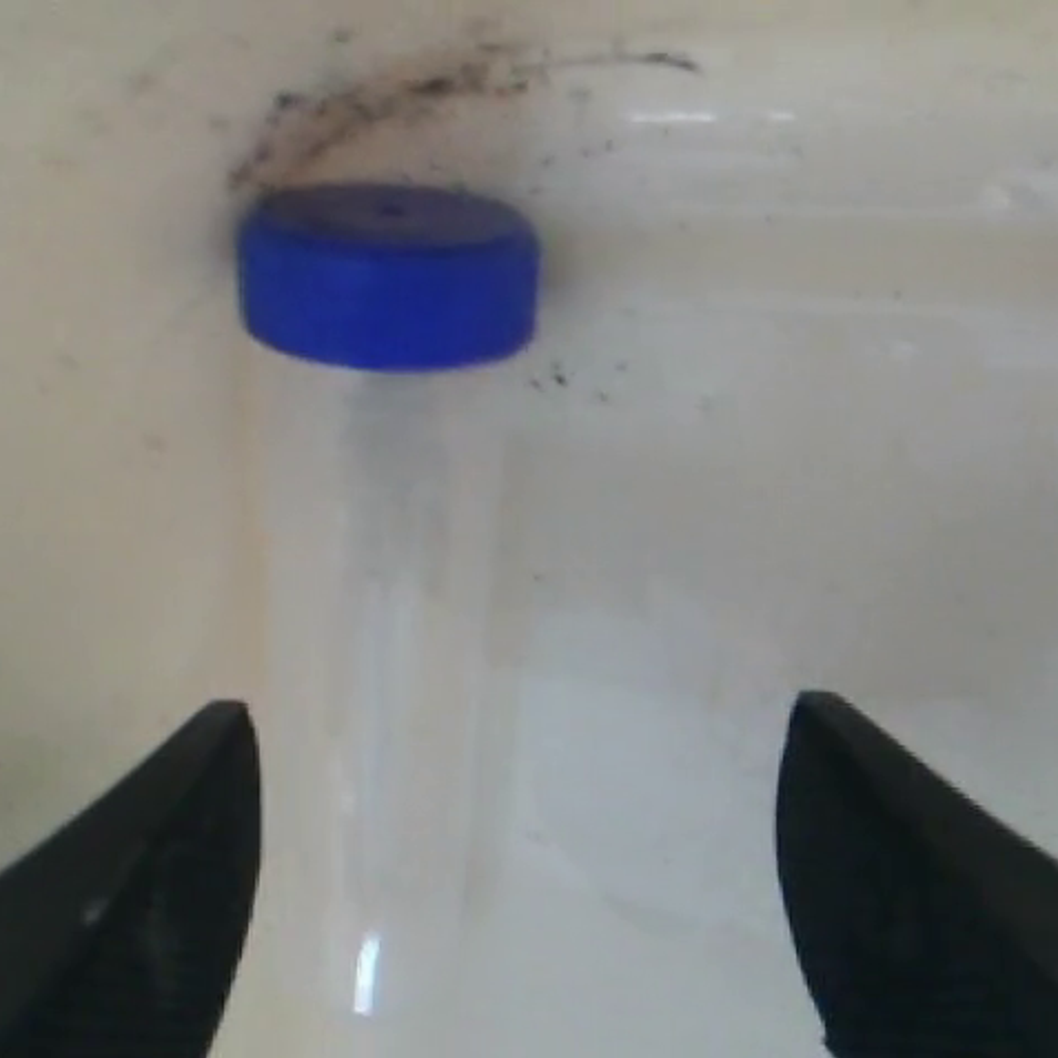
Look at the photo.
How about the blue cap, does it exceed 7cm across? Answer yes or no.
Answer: No.
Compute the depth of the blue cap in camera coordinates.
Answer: Estimated at 11.0cm.
